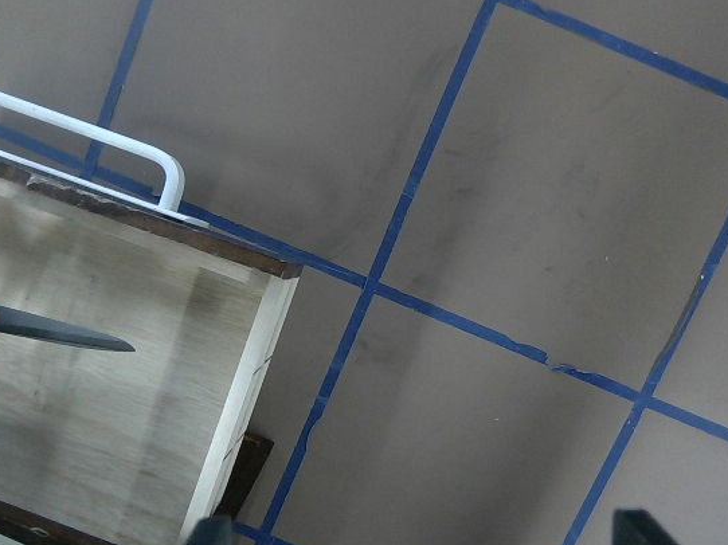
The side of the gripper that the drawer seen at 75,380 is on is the left.
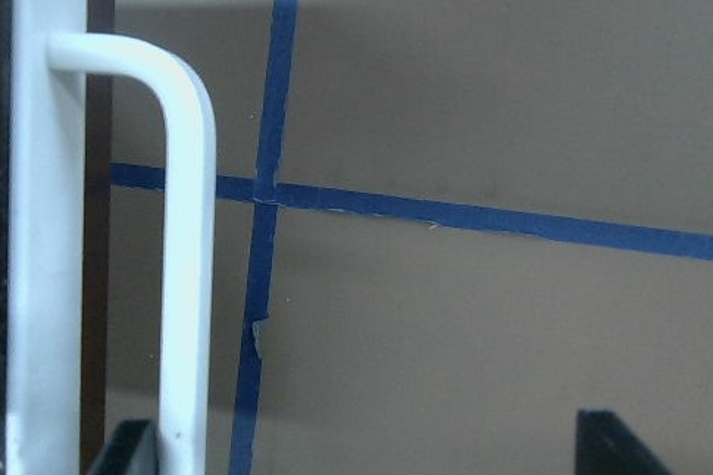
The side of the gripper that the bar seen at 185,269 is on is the left.
